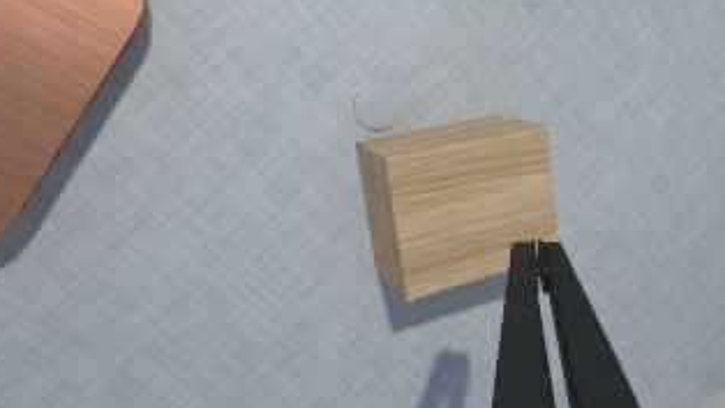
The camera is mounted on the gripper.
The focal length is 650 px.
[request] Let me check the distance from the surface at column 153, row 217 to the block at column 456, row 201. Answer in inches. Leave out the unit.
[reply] 4.6
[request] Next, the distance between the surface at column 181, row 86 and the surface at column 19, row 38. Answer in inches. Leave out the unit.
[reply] 2.1
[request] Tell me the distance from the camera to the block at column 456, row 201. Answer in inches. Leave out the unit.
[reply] 10.0
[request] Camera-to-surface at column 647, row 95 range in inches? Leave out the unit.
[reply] 12.6
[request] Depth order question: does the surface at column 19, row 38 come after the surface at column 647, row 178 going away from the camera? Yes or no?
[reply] no
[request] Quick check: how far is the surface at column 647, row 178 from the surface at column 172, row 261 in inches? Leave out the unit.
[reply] 9.2
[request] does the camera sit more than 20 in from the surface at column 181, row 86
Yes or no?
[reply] no
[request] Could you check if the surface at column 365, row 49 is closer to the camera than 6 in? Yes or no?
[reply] no
